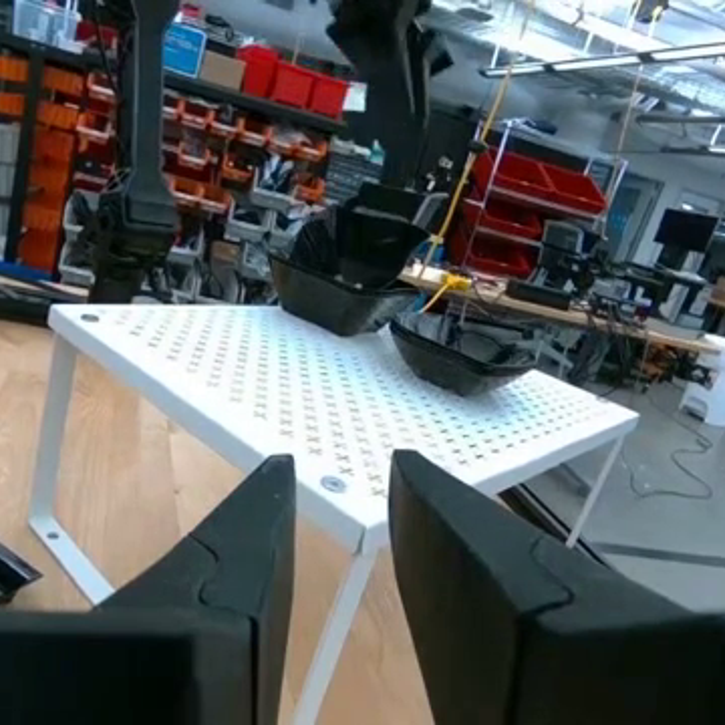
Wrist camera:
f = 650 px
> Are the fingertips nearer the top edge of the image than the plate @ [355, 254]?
No.
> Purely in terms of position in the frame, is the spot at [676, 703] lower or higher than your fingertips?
Lower.
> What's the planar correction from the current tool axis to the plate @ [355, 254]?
4.8 centimeters right / 3.6 centimeters down.
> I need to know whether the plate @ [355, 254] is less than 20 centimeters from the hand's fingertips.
No.
